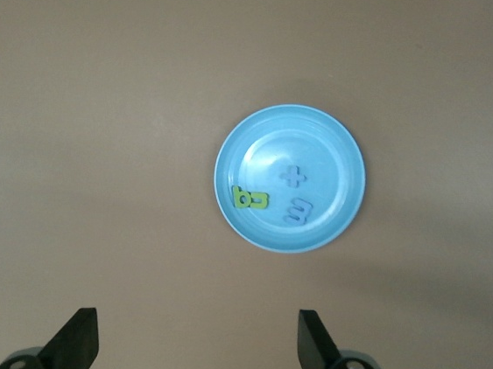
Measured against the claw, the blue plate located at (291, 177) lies right.
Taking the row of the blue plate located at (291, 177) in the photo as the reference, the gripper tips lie below it.
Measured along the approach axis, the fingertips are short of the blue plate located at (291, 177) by 31.2 centimeters.
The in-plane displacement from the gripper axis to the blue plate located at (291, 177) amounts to 10.9 centimeters to the right and 6.8 centimeters up.
